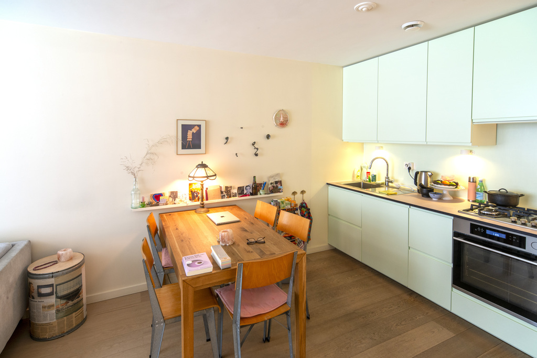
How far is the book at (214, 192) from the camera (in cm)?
290.4
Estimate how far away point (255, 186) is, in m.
3.134
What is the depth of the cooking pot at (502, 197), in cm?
242.5
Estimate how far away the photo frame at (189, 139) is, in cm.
285.5
